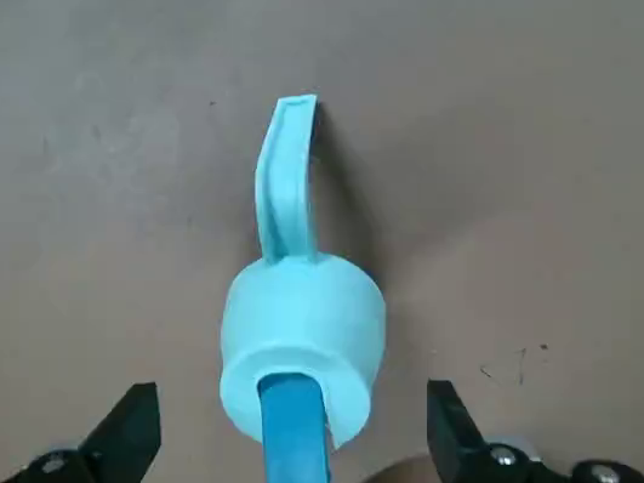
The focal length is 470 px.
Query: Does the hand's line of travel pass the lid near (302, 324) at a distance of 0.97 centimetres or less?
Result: no
